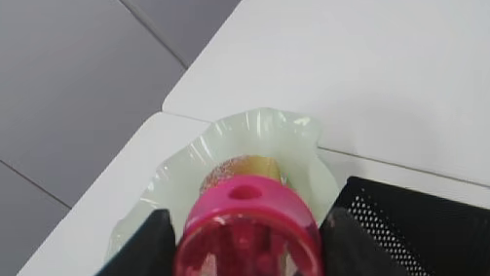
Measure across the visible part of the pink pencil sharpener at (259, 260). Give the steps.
Actual span: about 3.2 cm
Edge pixels: (175, 260), (320, 260)
Span in pixels = 320 - 175 = 145 px
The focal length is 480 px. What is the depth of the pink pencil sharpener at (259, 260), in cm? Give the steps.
Distance from the camera = focal length * actual span / span in pixels = 480 * 3.2 / 145 = 10.6 cm
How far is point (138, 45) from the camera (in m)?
1.084
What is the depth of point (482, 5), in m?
0.394
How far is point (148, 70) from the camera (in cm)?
110.6
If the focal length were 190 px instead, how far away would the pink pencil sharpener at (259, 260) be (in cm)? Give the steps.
Distance from the camera = focal length * actual span / span in pixels = 190 * 3.2 / 145 = 4.2 cm
